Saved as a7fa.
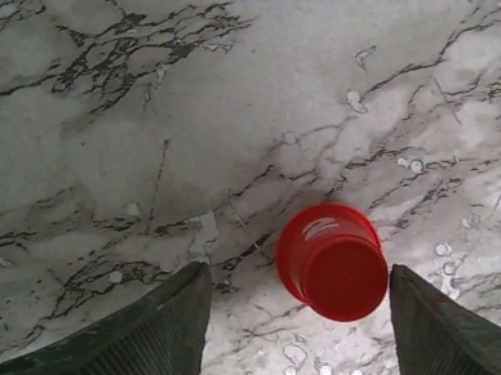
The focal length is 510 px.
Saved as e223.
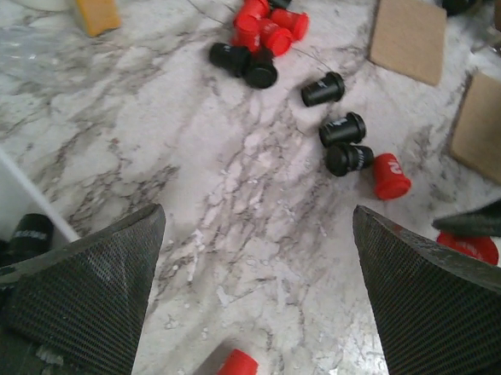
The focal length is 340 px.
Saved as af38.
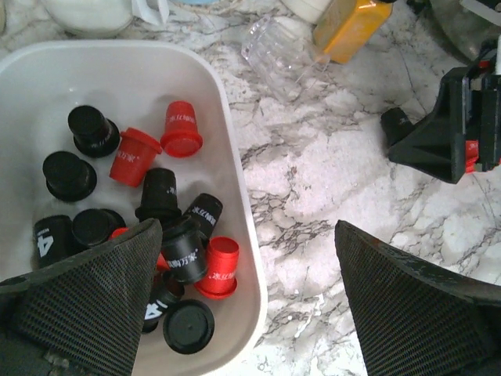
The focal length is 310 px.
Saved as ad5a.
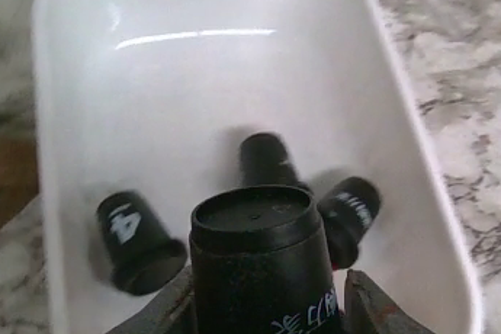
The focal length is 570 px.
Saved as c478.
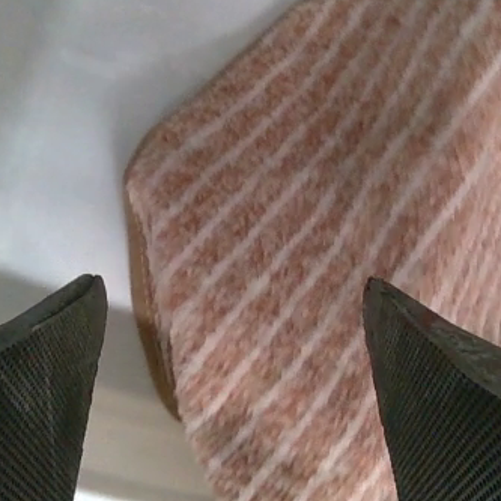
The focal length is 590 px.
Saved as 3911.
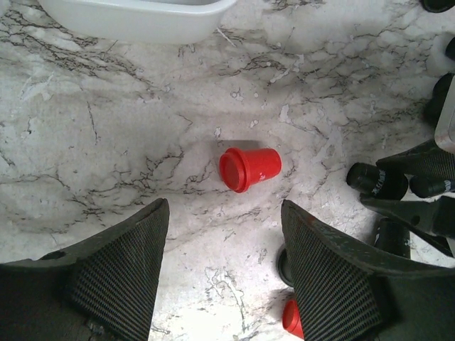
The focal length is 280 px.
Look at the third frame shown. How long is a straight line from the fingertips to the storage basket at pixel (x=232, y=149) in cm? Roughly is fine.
approx. 9 cm
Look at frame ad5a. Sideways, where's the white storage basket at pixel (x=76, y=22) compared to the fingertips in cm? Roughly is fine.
left by 10 cm
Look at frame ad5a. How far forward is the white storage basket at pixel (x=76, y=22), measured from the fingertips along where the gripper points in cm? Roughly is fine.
approx. 17 cm
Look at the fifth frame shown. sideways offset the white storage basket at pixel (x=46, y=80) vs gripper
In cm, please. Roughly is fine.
left by 7 cm
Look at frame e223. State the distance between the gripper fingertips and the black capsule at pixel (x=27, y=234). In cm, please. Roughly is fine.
approx. 21 cm
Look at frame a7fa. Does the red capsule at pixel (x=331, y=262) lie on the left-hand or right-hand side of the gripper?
right
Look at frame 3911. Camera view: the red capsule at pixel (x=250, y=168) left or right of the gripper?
right
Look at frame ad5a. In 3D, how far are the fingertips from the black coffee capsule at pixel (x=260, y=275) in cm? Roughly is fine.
approx. 3 cm
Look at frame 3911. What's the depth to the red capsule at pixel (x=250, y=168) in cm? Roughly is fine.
approx. 21 cm
